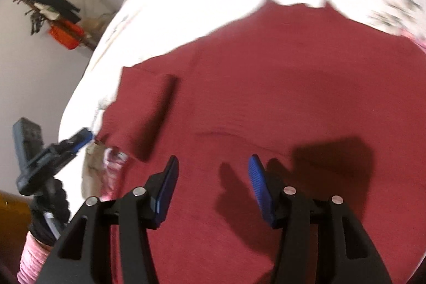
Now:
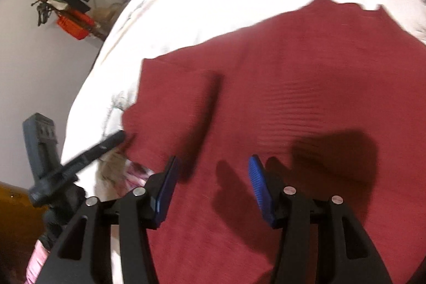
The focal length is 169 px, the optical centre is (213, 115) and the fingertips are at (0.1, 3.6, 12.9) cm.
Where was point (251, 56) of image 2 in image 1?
[202, 60]
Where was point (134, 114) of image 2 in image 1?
[113, 111]
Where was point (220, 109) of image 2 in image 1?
[174, 103]
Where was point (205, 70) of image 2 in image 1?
[165, 74]
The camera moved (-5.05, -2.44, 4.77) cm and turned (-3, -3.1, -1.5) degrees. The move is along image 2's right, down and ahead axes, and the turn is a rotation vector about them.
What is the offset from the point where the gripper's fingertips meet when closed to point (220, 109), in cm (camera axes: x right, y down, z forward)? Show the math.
In image 1: (174, 103)
Lens distortion: small
Without the rotation = (174, 103) rotated by (3, 3.1, 1.5) degrees = (184, 93)
Disparity in x = 184 - 220 = -36 px
Pixels from centre = 184 - 213 = -29 px
Depth = (focal length * move right - pixels from centre * move ahead) / disparity = (169 * (-5.05) - (-29) * 4.77) / (-36) = (-853.45 - (-138.33)) / (-36) = -715.12 / (-36) = 19.9 cm
Right of the camera = (x - centre x) * depth / focal length = (220 - 213) * 19.9 / 169 = 0.8 cm
Down from the camera = (y - centre y) * depth / focal length = (109 - 115) * 19.9 / 169 = -0.7 cm
From the fingertips = (right, down, depth) - fingertips = (0.8, -0.7, 19.9) - (0.1, 3.6, 12.9) = (0.7, -4.3, 7.0) cm
Between the fingers? no
